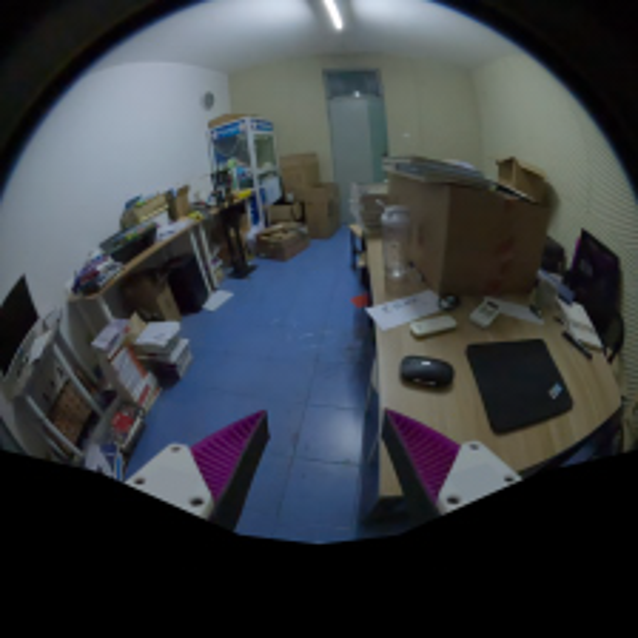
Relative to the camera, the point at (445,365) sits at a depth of 0.4 metres.
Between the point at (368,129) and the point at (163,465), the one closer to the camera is the point at (163,465).
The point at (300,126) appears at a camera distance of 2.9 metres.
